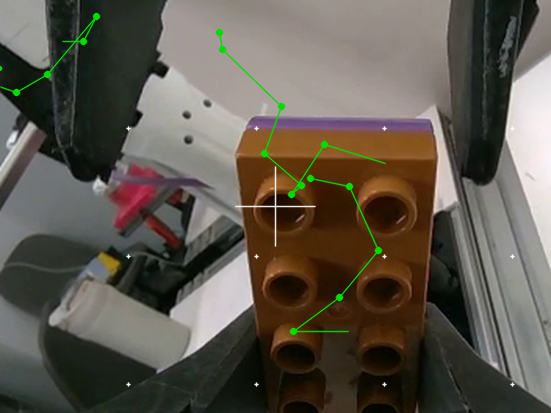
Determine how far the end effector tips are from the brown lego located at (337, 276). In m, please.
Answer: 0.045
